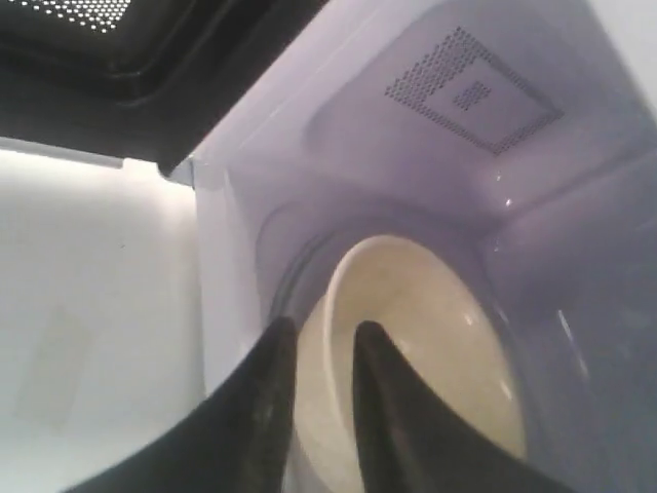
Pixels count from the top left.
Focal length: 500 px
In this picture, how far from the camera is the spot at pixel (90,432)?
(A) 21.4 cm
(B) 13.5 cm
A
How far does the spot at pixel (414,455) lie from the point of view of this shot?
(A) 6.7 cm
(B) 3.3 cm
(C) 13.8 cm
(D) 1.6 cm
A
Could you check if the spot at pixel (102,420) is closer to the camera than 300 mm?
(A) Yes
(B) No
A
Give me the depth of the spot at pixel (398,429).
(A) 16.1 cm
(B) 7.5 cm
B
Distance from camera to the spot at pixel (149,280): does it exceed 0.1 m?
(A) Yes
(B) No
A
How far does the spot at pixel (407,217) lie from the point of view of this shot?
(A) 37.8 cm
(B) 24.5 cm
A
